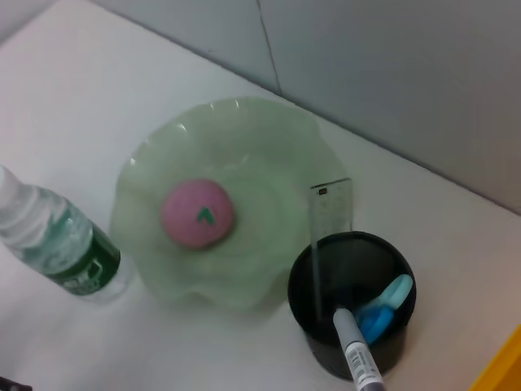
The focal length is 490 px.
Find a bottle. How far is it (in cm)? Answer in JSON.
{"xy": [47, 234], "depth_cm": 37.8}
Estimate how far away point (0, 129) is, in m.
0.624
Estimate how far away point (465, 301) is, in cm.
41.0
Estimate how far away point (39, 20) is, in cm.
73.1
